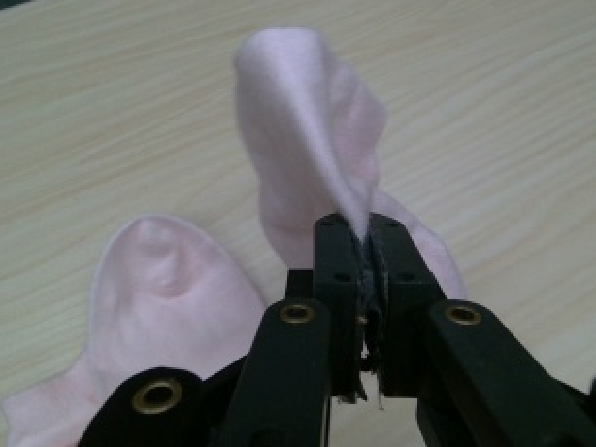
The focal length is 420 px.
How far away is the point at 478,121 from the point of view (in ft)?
0.859

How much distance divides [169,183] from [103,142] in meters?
0.058

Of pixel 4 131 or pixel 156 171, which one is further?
pixel 4 131

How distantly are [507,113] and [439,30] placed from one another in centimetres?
8.7

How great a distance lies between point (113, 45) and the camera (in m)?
0.319

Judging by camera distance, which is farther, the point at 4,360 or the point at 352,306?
the point at 4,360

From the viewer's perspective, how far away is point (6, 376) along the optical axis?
0.688 feet

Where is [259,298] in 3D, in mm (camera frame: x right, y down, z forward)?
(-20, 38, 217)

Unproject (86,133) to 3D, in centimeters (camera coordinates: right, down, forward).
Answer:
(-13.6, -5.8, 27.9)

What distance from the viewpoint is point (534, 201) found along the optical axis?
0.764 ft

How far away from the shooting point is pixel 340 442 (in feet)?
0.604

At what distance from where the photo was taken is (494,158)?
24.8cm

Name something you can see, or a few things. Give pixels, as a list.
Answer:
- pink sock (305, 121)

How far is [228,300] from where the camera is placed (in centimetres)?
21.8

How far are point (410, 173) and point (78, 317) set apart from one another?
19.7 centimetres

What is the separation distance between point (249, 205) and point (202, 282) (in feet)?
0.169

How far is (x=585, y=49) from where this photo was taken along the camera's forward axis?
0.939 ft

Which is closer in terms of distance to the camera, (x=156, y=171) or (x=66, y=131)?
(x=156, y=171)
